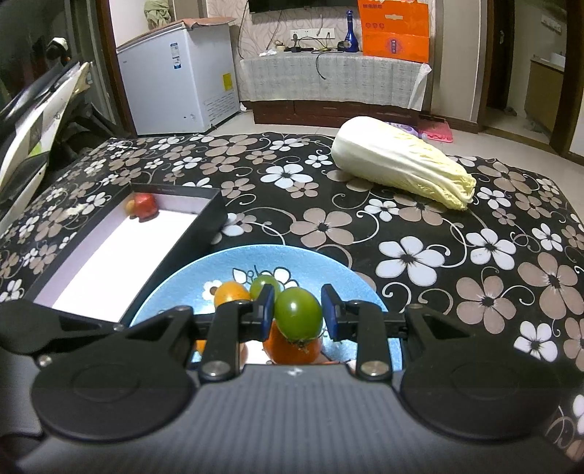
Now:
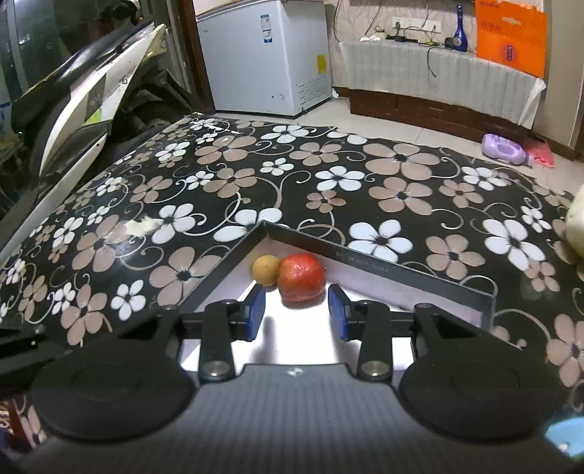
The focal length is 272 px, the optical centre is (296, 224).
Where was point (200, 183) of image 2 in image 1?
[110, 181]
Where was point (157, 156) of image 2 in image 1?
[85, 170]
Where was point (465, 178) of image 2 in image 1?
[272, 147]
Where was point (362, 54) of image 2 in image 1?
[261, 68]
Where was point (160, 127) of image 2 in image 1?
[87, 153]
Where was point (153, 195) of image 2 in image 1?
[83, 192]
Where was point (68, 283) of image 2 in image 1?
[33, 249]
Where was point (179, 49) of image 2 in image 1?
[103, 81]
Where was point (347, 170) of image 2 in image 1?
[193, 158]
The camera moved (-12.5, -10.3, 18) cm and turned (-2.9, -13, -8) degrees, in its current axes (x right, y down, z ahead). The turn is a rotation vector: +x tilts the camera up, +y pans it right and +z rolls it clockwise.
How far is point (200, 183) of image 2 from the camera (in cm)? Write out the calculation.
Match in image 1: (110, 181)
Lens distortion: too large to triangulate
Depth ≈ 34.1 cm
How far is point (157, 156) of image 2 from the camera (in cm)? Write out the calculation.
Match in image 1: (85, 170)
Lens distortion: too large to triangulate
Depth ≈ 43.8 cm
